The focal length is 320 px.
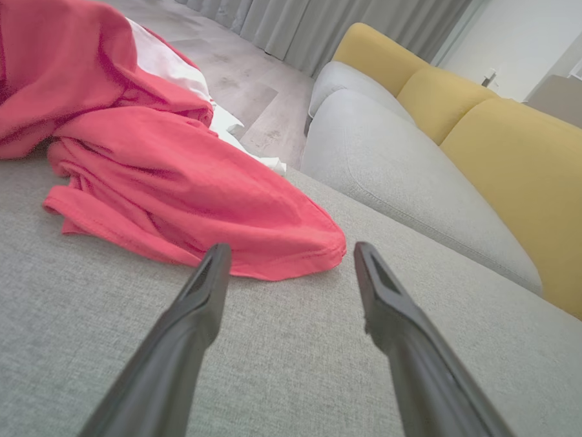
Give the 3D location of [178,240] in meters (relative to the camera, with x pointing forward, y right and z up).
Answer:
(0.200, -0.071, -0.014)

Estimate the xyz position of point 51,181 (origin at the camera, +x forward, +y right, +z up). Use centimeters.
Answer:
(20.3, -15.6, 2.4)

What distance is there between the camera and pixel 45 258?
0.532ft

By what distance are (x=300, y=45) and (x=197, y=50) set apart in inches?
62.55

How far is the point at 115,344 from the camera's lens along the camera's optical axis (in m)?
0.15

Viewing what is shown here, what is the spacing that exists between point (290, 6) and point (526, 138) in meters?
2.88

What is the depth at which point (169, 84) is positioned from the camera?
244 millimetres

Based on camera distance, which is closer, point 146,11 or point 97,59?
point 97,59

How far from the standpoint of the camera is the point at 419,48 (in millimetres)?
3244

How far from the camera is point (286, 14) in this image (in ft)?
10.47

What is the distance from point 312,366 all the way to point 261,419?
0.04 meters

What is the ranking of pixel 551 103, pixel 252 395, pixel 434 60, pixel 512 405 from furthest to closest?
pixel 434 60 > pixel 551 103 > pixel 512 405 > pixel 252 395

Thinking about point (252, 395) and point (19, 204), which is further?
point (19, 204)

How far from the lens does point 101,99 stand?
0.20 m

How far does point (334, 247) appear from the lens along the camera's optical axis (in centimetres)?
24.4

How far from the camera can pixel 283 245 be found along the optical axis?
221mm

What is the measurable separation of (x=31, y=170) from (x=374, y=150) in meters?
0.69

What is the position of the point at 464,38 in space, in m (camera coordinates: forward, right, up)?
(2.748, 1.511, 1.572)

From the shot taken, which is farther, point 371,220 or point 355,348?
point 371,220

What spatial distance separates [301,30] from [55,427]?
373.7 cm

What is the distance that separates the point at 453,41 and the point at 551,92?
1.81 meters

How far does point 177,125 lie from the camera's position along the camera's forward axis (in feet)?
0.65

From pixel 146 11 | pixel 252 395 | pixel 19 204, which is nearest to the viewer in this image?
pixel 252 395
